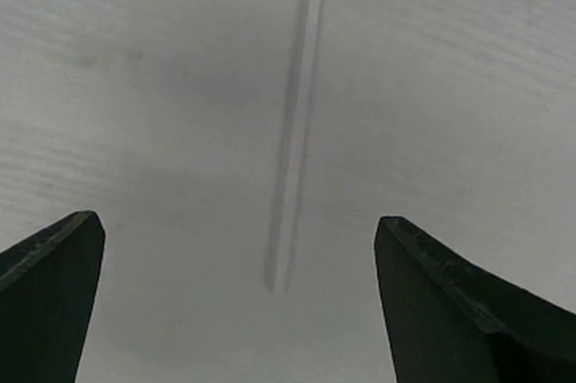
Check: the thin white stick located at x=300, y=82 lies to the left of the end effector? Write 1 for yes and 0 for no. 0
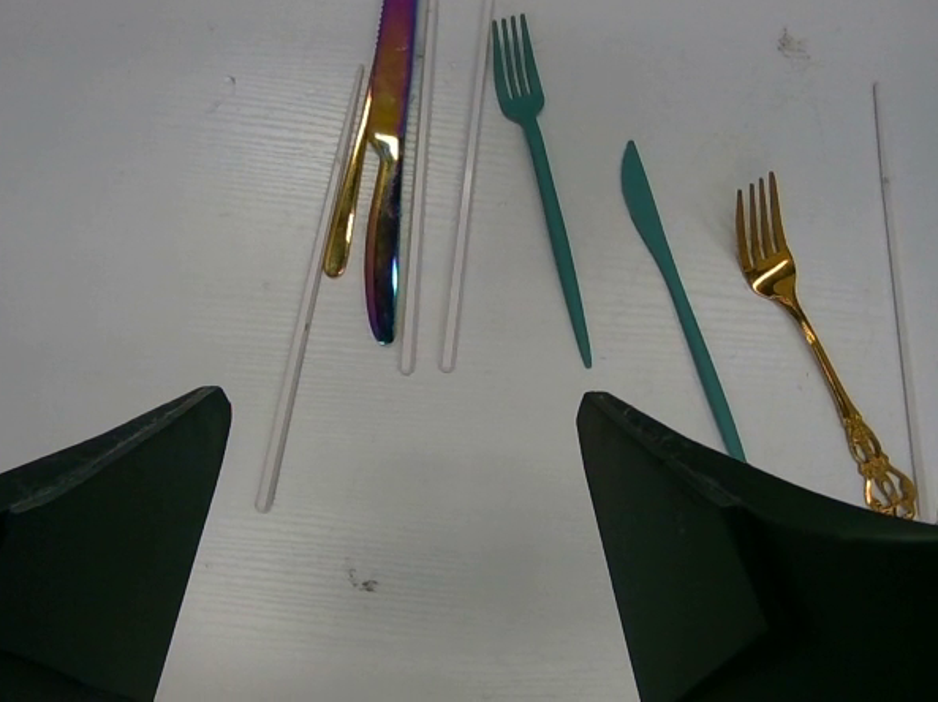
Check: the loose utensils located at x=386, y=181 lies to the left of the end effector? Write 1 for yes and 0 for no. 1
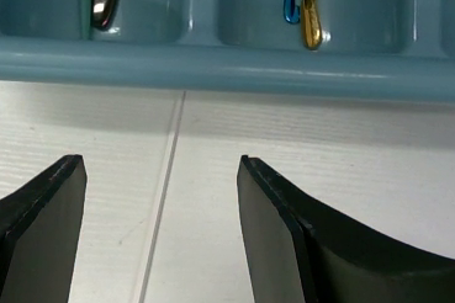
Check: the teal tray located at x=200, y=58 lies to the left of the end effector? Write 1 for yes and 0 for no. 0
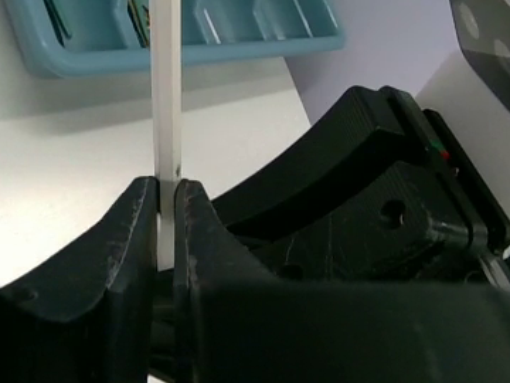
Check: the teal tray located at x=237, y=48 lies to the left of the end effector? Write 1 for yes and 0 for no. 0
